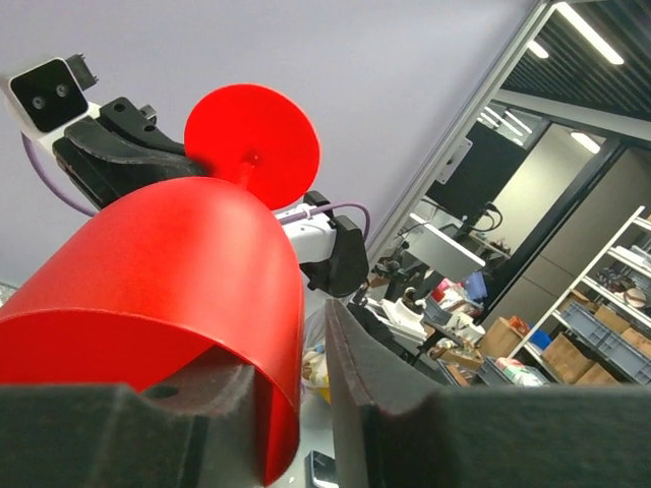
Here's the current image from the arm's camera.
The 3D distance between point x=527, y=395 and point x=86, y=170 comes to 0.319m.
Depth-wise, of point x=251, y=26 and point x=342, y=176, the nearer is point x=251, y=26.
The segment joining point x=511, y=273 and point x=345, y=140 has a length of 4.941m.
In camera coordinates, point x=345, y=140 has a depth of 0.858m.
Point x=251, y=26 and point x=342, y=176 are 0.318m apart.
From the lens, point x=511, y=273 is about 5.265m away.
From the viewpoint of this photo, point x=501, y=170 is 1.052m away.
